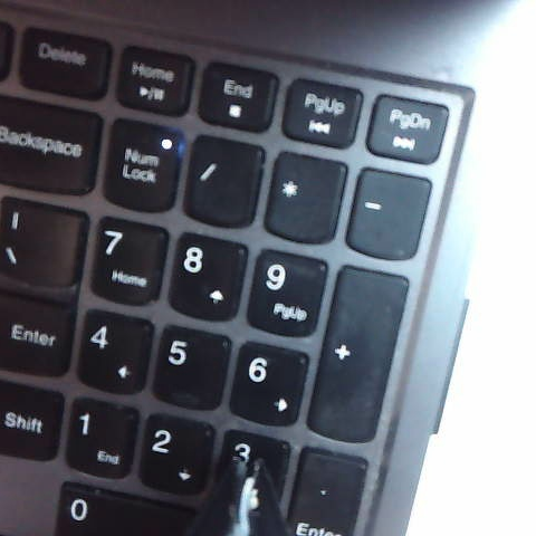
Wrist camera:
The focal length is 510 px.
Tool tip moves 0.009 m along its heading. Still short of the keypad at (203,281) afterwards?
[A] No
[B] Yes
[B]
